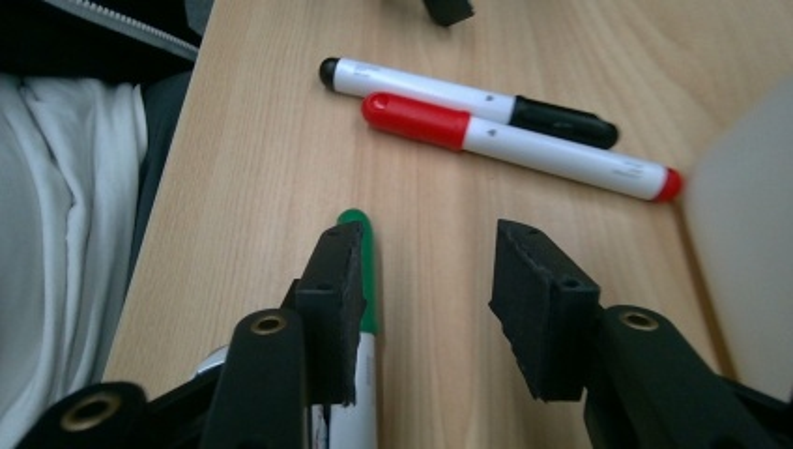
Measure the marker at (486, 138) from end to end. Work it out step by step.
True span: about 13.3 cm
Opposite edges: (364, 105), (678, 190)
Span in pixels = sqrt((678 - 364)^2 + (190 - 105)^2) = 325 px
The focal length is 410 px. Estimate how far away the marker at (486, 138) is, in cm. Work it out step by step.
Depth = focal length * true span / span in pixels = 410 * 13.3 / 325 = 16.8 cm
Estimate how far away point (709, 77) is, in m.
0.205
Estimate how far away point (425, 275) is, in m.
0.157
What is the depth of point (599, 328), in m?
0.072
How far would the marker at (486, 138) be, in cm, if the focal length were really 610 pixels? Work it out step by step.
Depth = focal length * true span / span in pixels = 610 * 13.3 / 325 = 25.0 cm
